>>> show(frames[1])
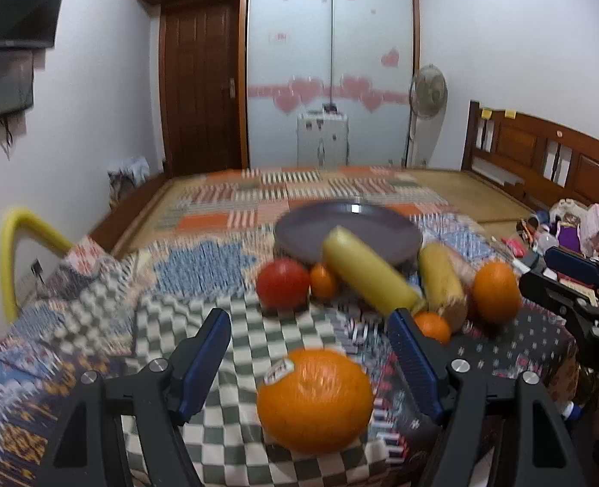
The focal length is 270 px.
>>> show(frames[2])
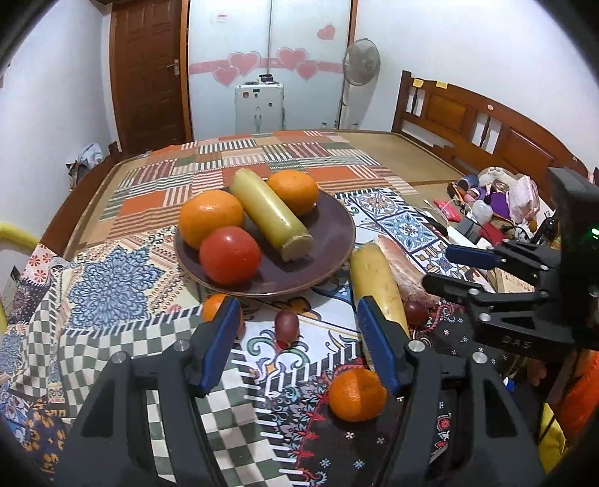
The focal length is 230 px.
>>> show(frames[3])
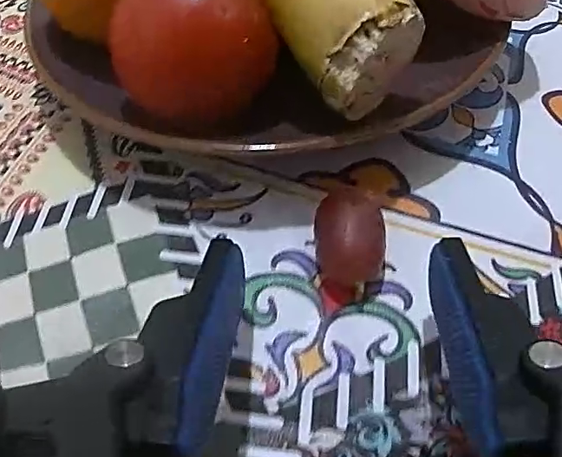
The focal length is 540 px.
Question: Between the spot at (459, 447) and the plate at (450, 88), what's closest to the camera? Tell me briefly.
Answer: The spot at (459, 447) sits closer.

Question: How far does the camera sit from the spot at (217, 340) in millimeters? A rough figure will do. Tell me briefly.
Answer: The depth is 104 mm.

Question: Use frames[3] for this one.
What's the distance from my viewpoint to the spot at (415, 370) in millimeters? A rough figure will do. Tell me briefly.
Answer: The depth is 133 mm.

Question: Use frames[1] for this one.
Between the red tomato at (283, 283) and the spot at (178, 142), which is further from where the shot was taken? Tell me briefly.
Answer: The spot at (178, 142), by depth.

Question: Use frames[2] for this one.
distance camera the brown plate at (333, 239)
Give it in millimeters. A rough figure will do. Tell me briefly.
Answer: Its depth is about 241 mm.

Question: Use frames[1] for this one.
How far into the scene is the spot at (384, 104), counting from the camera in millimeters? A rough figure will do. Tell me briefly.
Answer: The camera is 2007 mm from the spot at (384, 104).

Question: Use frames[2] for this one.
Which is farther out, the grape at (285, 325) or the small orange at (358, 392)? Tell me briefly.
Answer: My answer is the grape.

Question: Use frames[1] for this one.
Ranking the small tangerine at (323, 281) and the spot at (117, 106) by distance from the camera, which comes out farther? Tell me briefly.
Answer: The spot at (117, 106) is further away.

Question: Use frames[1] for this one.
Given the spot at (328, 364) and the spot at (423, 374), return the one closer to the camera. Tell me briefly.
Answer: Looks like the spot at (423, 374).

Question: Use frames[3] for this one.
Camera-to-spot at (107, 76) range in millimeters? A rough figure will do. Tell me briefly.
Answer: Maybe 170 mm.

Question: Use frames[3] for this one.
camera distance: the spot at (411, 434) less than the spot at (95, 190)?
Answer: yes

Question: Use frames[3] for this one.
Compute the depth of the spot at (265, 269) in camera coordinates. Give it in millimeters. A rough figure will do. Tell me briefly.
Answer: Around 151 mm.

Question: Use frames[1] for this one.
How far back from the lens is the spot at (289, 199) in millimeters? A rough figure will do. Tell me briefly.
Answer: 1001 mm or so.

